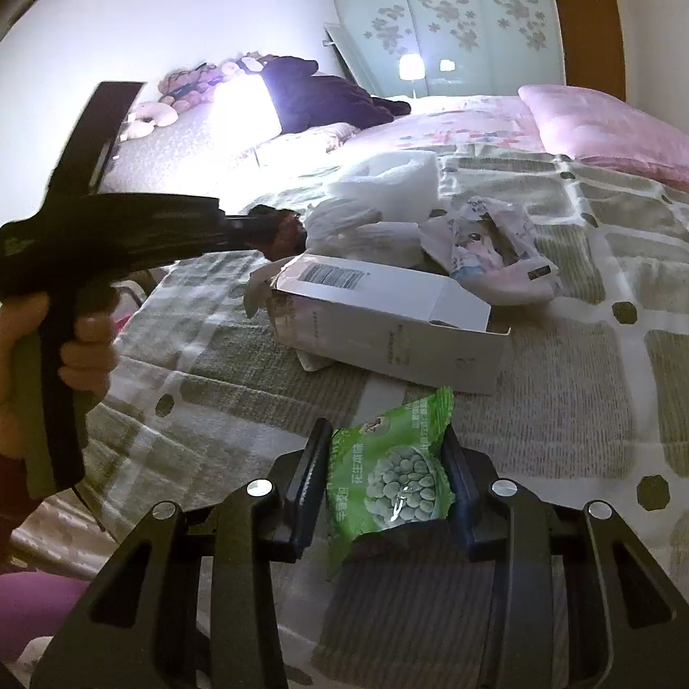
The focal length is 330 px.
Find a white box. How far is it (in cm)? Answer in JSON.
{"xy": [416, 326], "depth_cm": 12.3}
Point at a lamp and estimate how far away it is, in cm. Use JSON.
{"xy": [245, 118], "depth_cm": 59.3}
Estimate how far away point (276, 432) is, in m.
0.140
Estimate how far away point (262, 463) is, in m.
0.131
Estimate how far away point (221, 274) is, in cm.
24.1
